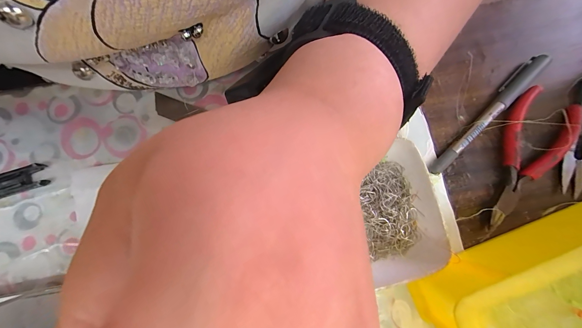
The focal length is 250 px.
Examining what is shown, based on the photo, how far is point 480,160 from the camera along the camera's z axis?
0.680 feet

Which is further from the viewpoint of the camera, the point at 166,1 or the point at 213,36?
the point at 213,36

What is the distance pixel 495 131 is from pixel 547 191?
61 millimetres

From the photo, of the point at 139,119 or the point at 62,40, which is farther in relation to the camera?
the point at 139,119

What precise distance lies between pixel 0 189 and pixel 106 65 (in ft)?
0.418

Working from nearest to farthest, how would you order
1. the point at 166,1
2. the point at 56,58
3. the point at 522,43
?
1. the point at 166,1
2. the point at 56,58
3. the point at 522,43

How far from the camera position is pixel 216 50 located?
164 mm

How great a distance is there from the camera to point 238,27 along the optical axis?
0.489 feet

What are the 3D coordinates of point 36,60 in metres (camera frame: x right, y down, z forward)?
(-0.144, -0.059, 0.143)

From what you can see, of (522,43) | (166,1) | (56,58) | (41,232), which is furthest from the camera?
(522,43)

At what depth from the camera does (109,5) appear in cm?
10.8

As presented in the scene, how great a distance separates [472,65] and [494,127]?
0.056 meters

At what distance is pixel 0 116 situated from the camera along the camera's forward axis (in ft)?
0.683

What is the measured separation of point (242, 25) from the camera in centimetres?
14.7

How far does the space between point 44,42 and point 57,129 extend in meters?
0.106

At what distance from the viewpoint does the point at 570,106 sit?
8.23 inches

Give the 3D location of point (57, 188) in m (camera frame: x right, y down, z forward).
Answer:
(-0.186, 0.019, 0.199)

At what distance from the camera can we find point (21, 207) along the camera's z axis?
199mm

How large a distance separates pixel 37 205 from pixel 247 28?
0.706 ft

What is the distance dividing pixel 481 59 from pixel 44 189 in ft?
1.247

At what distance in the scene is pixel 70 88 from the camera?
21.2cm

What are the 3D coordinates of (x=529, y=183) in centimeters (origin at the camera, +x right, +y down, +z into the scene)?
(19.3, 1.6, 20.3)

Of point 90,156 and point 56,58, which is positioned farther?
point 90,156
